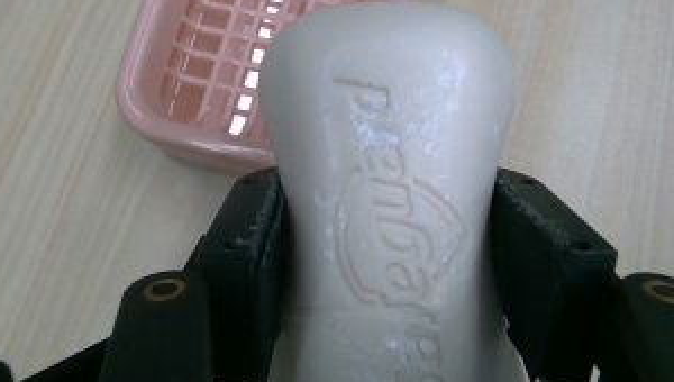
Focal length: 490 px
I want to know how far the pink plastic slotted soap dish at pixel (x=259, y=12) is from the camera.
A. 8.5 centimeters
B. 17.7 centimeters
=> B
Give the depth of the surface at (x=225, y=39) relative to the camera.
A. 4.8 centimeters
B. 9.1 centimeters
C. 17.5 centimeters
=> C
Based on this photo, what's the distance between the surface at (x=490, y=221) and the pink plastic slotted soap dish at pixel (x=259, y=12)?
A. 6.8 centimeters
B. 12.8 centimeters
=> B
Work out which of the surface at (x=57, y=3) and the surface at (x=248, y=273) is closer to the camera.
A. the surface at (x=57, y=3)
B. the surface at (x=248, y=273)
=> B
please estimate depth for the surface at (x=636, y=70)
A. 8.9 centimeters
B. 12.6 centimeters
C. 17.8 centimeters
=> C
